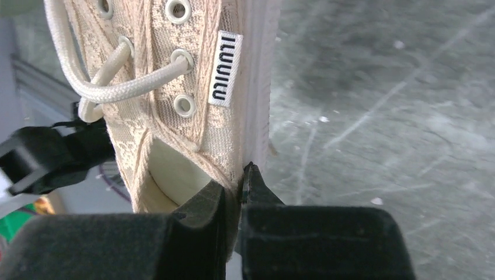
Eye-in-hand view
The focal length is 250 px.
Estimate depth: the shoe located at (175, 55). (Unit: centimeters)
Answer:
around 9.1 centimeters
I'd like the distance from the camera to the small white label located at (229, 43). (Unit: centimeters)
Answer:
around 8.7 centimeters
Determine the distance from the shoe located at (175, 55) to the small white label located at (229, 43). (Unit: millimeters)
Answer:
around 20 millimeters
